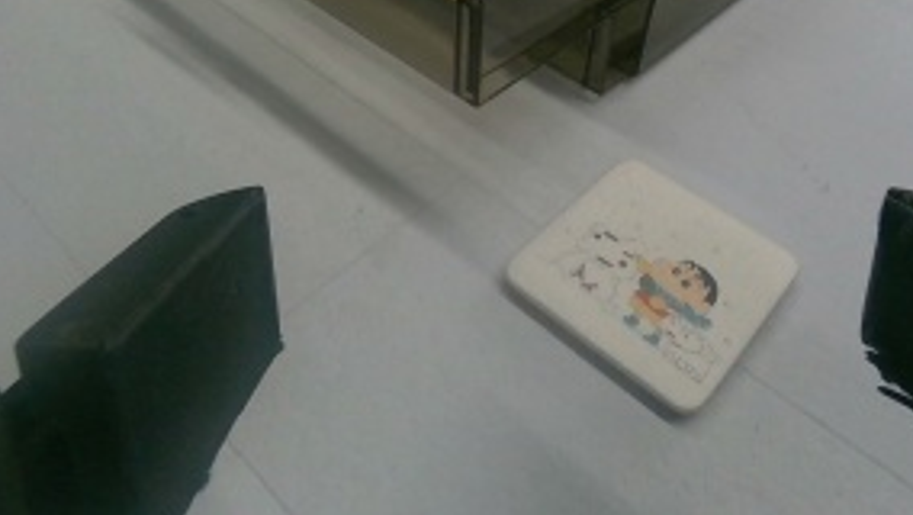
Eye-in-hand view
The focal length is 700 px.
1. How wide must the gripper open to fit around the square cartoon coaster located at (647, 271), in metres? Number only.
0.058
